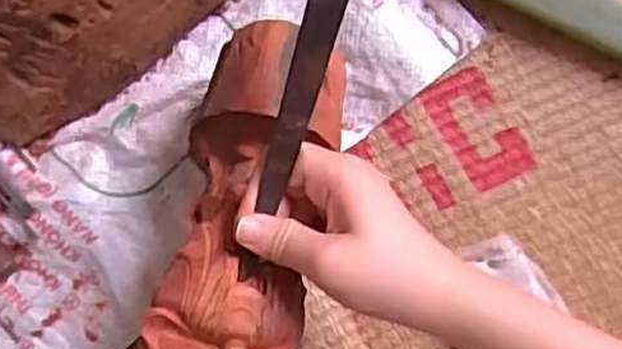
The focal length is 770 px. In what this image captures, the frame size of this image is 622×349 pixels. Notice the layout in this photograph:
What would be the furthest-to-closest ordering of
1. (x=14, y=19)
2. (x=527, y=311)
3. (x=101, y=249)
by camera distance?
(x=101, y=249) → (x=14, y=19) → (x=527, y=311)

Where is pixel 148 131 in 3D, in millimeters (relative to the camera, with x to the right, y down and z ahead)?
(-108, -28, 511)

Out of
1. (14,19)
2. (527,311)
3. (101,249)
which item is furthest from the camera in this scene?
(101,249)

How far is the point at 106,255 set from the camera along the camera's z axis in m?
0.515

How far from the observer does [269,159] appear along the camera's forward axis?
1.210 feet

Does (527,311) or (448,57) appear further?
(448,57)

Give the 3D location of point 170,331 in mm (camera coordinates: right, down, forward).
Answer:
(-68, 75, 370)

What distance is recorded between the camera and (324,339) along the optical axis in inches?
19.85

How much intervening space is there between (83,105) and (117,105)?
24 mm

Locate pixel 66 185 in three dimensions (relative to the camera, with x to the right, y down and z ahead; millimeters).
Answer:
(-165, 7, 518)

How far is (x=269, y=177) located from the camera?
37.2cm

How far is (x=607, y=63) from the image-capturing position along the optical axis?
48.8cm

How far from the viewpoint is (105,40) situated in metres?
0.488

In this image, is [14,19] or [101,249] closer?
[14,19]

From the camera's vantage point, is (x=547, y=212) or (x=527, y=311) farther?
(x=547, y=212)

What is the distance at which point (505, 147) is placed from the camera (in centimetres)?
49.8

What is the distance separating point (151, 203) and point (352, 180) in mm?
200

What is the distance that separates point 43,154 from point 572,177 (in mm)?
347

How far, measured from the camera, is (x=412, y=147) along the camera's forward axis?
0.502 meters

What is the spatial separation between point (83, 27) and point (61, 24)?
0.52 inches

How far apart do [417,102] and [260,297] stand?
19.1cm

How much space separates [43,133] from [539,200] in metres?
0.327

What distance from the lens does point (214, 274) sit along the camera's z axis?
1.219 feet
